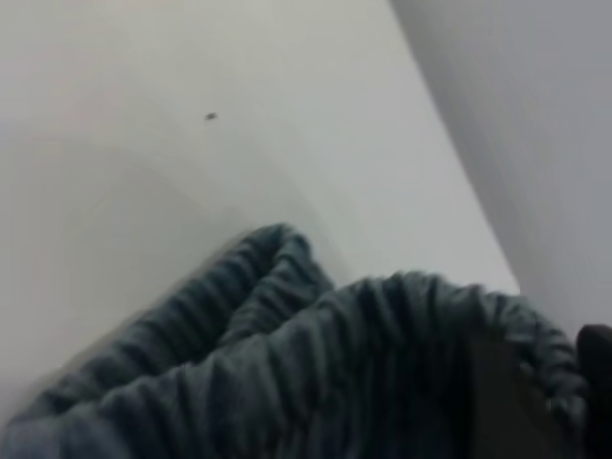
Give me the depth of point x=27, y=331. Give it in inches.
4.9 in.
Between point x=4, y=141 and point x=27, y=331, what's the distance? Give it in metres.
0.044 m.
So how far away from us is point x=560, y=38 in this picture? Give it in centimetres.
37.8 cm.
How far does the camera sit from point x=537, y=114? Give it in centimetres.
40.4 cm.
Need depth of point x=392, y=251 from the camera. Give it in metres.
0.294 m.
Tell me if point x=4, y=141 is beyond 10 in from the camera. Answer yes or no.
No.
